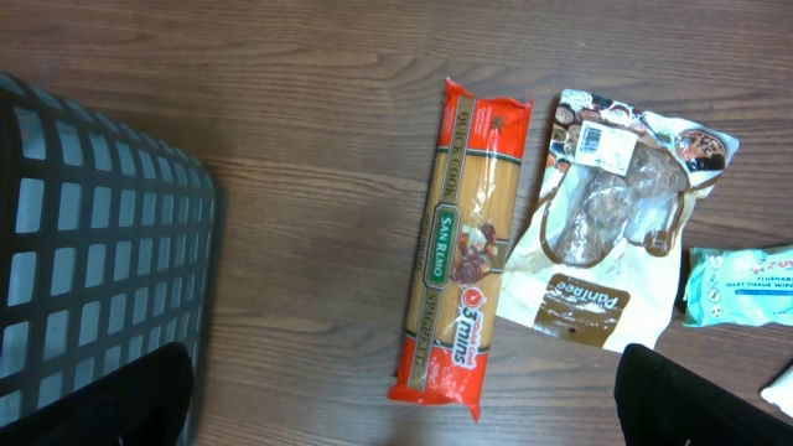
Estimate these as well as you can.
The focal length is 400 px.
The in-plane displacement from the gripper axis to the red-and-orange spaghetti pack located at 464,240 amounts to 2.3 in right and 4.1 in down.
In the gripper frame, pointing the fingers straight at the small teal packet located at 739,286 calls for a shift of 11.9 in right and 5.3 in down.
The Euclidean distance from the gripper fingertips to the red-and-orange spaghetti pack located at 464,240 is 11.0 in.
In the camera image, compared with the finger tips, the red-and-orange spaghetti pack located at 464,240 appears higher.
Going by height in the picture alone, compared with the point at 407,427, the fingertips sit higher.
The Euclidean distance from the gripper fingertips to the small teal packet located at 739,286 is 15.8 in.
